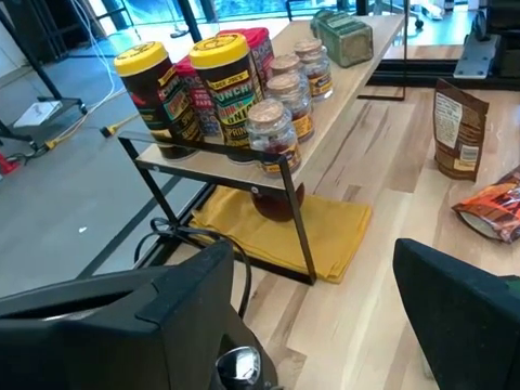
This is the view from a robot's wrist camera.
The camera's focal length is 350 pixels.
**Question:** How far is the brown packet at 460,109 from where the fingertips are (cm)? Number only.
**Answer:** 37.7

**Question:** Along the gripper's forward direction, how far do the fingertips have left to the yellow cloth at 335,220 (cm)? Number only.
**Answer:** 31.6

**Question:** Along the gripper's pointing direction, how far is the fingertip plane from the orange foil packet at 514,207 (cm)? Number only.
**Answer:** 27.1

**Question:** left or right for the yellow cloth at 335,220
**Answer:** right

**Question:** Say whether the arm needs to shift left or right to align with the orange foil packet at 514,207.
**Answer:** right

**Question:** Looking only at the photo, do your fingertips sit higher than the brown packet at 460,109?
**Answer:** no

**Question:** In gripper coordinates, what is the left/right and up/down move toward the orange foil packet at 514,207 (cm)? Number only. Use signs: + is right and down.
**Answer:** 25.9, 8.8

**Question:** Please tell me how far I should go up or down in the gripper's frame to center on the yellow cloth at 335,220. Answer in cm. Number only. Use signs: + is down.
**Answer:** 12.4

